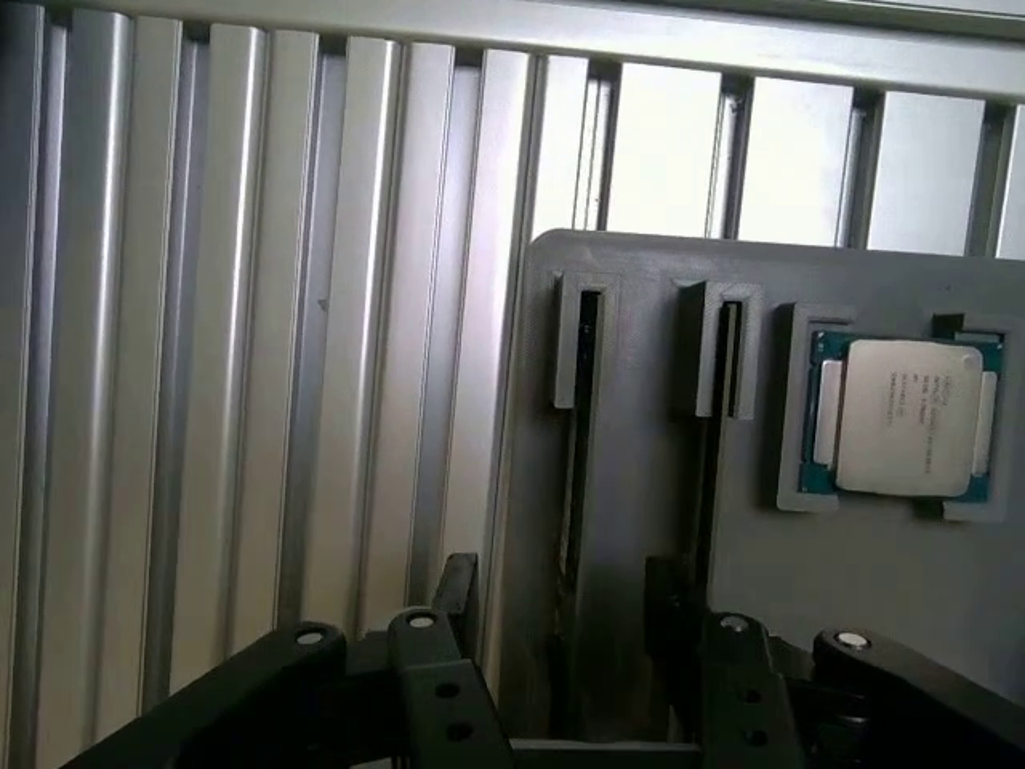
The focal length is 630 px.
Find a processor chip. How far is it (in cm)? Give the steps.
Position in the image: (908, 412)
Opposite edges: (901, 496), (917, 341)
Apparent span = √((917 - 901)² + (496 - 341)²) = 156 px
Physical span ≈ 4.2 cm
Distance = focal length × physical span / apparent span = 630 × 4.2 / 156 = 17.0 cm
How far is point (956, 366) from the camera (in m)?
0.169
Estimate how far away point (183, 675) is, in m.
0.190
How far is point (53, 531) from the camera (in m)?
0.189
